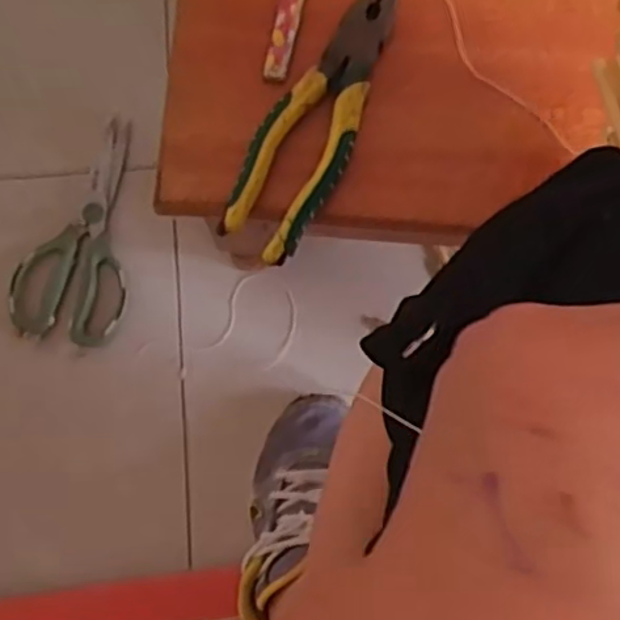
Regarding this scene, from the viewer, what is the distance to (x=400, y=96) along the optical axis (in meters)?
0.458

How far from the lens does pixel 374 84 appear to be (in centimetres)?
45.8

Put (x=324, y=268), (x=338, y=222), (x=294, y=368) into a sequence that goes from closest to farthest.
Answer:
1. (x=338, y=222)
2. (x=294, y=368)
3. (x=324, y=268)

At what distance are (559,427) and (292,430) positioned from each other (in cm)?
50.1

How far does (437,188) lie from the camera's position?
46.1cm

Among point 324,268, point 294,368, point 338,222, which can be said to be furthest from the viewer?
point 324,268

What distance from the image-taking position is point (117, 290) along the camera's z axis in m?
0.694

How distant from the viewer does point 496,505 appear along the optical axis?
0.484 ft

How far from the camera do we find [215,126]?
18.57 inches

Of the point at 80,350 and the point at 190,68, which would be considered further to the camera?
the point at 80,350

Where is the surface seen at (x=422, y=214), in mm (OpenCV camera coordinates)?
(69, -58, 463)

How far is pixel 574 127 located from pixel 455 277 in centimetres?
20.9

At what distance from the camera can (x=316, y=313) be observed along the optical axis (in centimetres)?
71.0

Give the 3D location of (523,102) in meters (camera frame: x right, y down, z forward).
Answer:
(0.131, -0.127, 0.464)

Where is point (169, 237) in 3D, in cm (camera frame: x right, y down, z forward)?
(-13.1, -6.7, 70.5)

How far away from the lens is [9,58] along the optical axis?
77.4cm

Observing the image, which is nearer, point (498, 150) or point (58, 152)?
point (498, 150)

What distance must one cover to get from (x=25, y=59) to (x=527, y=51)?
0.538 m

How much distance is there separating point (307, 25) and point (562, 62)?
0.160 meters

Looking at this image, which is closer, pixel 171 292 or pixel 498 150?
pixel 498 150

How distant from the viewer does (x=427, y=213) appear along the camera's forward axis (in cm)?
46.4

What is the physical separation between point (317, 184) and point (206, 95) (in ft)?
0.329
